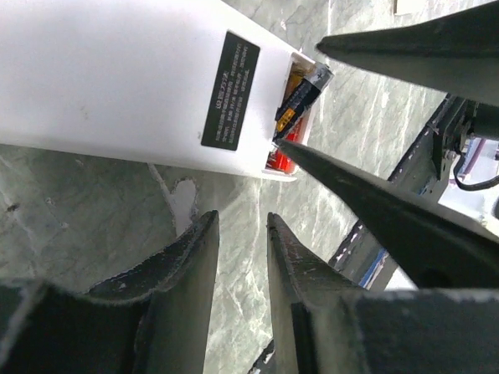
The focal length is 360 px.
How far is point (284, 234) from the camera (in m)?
0.115
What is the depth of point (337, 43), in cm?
12.0
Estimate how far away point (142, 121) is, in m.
0.099
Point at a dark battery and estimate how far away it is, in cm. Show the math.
Pixel: (300, 99)
Endpoints: (274, 133), (327, 67)
Size in pixels = sqrt((327 - 274)^2 + (133 - 67)^2) = 85 px
Actual size ≈ 3.4 cm
Depth = focal length * actual size / size in pixels = 360 * 3.4 / 85 = 14.4 cm
